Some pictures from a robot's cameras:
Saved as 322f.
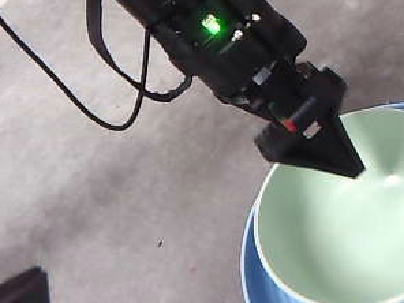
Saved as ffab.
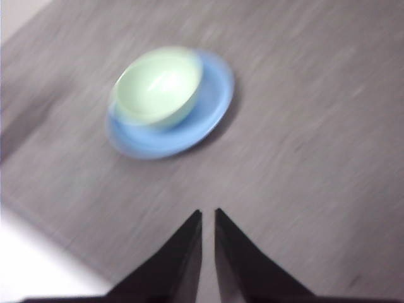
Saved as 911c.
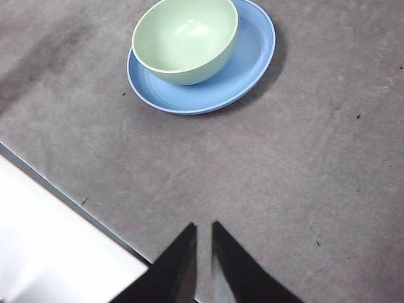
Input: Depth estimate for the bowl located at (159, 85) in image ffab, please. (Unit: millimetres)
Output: 479
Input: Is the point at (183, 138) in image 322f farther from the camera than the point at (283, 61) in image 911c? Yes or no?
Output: yes
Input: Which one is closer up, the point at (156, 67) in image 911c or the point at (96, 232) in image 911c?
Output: point at (96, 232) in image 911c
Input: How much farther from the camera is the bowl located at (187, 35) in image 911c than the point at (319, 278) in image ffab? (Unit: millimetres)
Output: 161
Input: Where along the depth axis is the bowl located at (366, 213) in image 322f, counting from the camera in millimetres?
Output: 409
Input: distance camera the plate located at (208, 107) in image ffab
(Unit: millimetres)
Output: 448
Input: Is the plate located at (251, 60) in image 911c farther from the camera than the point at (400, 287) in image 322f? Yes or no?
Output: yes
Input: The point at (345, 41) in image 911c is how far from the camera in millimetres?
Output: 412
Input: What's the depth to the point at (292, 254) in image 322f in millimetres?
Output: 385
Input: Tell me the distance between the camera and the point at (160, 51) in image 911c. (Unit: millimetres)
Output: 450
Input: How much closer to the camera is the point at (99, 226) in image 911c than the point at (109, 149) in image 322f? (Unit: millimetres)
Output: 213
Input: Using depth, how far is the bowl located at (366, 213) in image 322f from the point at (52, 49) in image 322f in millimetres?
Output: 467
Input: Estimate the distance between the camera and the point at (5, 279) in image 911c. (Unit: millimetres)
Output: 376
